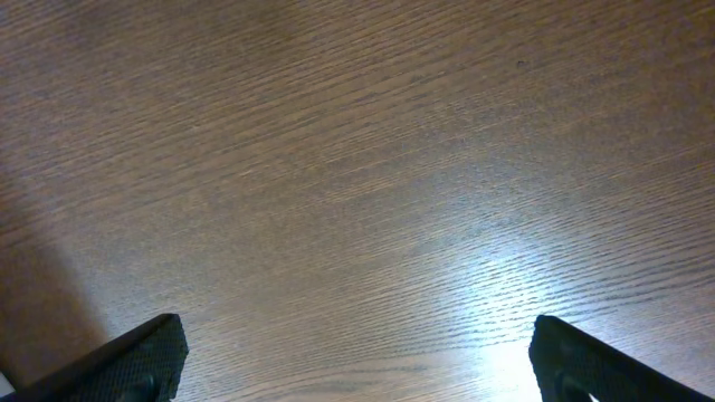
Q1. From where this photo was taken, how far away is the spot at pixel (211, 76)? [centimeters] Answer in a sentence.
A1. The spot at pixel (211, 76) is at a depth of 19.4 centimeters.

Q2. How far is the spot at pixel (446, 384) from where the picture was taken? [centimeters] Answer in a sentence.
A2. The camera sees the spot at pixel (446, 384) at a depth of 25.2 centimeters.

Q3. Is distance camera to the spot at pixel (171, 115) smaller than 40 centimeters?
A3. Yes

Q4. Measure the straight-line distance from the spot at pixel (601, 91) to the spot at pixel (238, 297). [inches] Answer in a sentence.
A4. The estimated distance from the spot at pixel (238, 297) to the spot at pixel (601, 91) is 9.7 inches.

